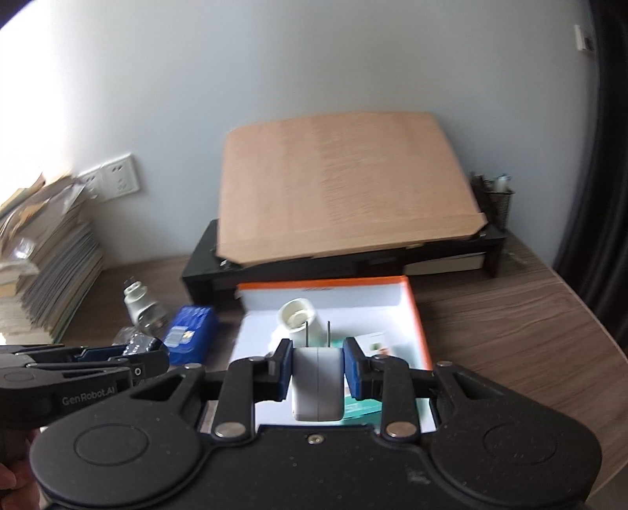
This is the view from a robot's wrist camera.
Question: How far back from the lens is the spot at pixel (179, 217)? Tell me briefly.
Answer: Estimated at 57.3 cm.

Question: Work out which of the spot at pixel (226, 385) and the spot at pixel (391, 177) is closer to the camera. Tell me briefly.
Answer: The spot at pixel (226, 385), it seems.

Question: is the camera less than 24 cm away from the spot at pixel (282, 218)
Yes or no?
Answer: No.

Question: depth of the spot at pixel (265, 81)
Tell me briefly.
Answer: Maybe 43.8 cm.

Question: How far would I have to move to get from the spot at pixel (226, 385) to the spot at pixel (477, 395) in a straight line? Tell me briefly.
Answer: I get 7.5 cm.

Question: Of the spot at pixel (499, 308) and the spot at pixel (477, 395), which sits deeper in the scene? Tell me briefly.
Answer: The spot at pixel (499, 308), it's more distant.

Question: If I drew a straight line from the spot at pixel (265, 81) to the spot at pixel (282, 218), how long would it be? Tell me briefly.
Answer: Close to 27.3 cm.

